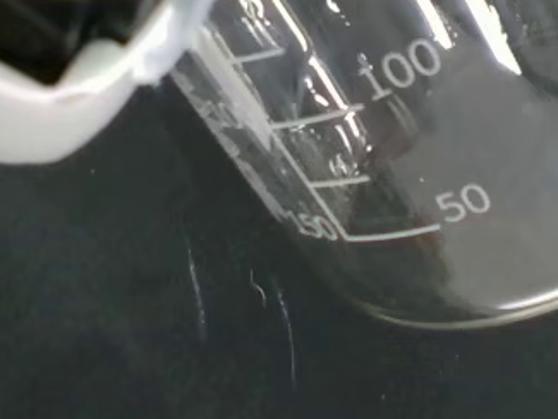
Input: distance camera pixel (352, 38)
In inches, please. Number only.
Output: 5.4
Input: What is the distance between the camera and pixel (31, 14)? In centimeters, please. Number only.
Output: 12.5
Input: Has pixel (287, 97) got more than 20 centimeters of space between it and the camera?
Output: no
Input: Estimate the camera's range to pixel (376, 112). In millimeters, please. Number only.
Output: 143
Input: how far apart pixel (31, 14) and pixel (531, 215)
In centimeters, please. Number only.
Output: 7.3
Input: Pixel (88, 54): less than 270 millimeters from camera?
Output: yes
